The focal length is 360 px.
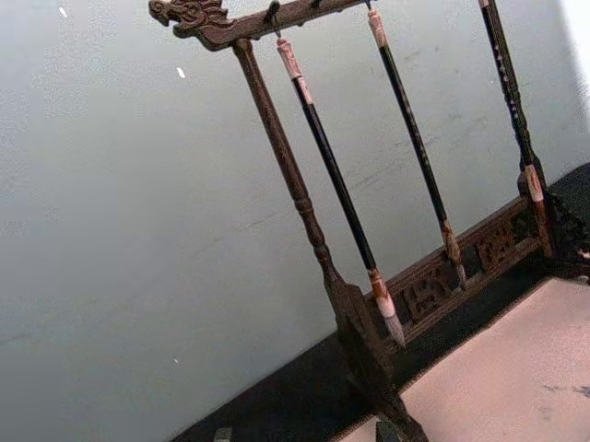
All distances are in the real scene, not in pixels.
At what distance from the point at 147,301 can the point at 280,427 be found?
0.186 m

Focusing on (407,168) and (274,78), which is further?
(407,168)

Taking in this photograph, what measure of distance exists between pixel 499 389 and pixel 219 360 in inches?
11.21

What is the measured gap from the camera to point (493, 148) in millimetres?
513

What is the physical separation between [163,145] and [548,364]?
38.8cm

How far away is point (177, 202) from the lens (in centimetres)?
38.0

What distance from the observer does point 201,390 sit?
41.7cm

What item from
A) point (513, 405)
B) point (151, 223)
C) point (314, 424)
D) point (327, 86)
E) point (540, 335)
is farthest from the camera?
point (327, 86)

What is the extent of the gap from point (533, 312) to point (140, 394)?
1.330 feet

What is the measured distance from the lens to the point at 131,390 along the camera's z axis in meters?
0.391

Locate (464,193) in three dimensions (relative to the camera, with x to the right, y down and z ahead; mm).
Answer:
(234, -30, 505)

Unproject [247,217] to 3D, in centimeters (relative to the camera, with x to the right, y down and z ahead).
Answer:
(-5.5, 0.3, 40.8)

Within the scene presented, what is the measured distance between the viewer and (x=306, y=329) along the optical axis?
451 mm

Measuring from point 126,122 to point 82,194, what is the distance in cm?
8.2

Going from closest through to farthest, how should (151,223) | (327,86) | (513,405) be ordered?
(513,405) → (151,223) → (327,86)

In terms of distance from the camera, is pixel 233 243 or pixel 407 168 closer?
pixel 233 243

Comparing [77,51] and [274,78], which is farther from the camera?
[274,78]

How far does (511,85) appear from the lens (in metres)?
0.309

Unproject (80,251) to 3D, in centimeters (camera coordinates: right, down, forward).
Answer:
(-21.3, 3.6, 35.5)

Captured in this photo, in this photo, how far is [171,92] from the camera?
14.24 inches

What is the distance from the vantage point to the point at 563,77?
0.543 m

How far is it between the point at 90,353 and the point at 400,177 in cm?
40.8

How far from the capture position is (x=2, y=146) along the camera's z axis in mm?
320
